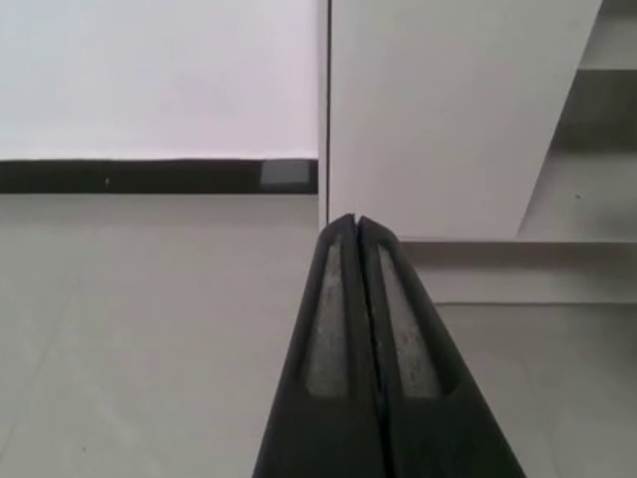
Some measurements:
> whats closer to the camera pixel [623, 202] or pixel [259, 161]
pixel [623, 202]
> Depth estimate for pixel [73, 171], please. (in metres)
0.955
> What is the distance between the camera and pixel [457, 152]? (in metres)
0.622
